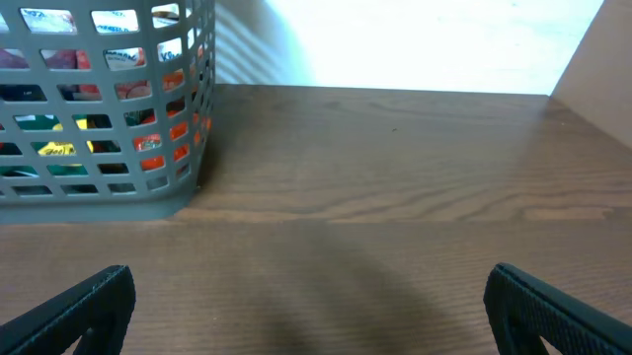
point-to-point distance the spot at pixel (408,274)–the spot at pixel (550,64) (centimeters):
57.4
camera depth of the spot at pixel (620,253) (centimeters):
32.3
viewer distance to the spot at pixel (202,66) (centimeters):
31.1
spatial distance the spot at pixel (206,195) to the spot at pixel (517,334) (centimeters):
31.7
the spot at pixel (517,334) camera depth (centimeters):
8.3
